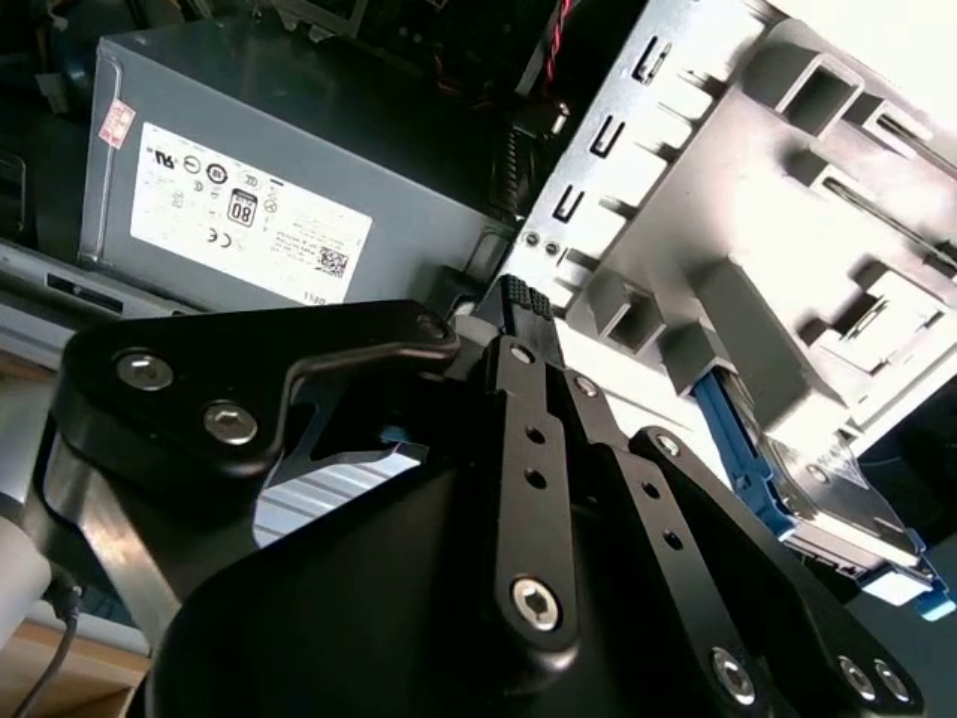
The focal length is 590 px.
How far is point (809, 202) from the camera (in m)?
0.34
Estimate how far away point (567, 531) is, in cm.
7.7
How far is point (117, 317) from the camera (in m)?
0.22
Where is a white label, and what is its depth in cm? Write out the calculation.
Position in the image: (214, 210)
Edges: (137, 178), (355, 264)
Size in the image = sqrt((355 - 137)^2 + (264 - 178)^2) = 234 px
Actual size: about 7.7 cm
Distance = focal length * actual size / size in the image = 590 * 7.7 / 234 = 19.4 cm
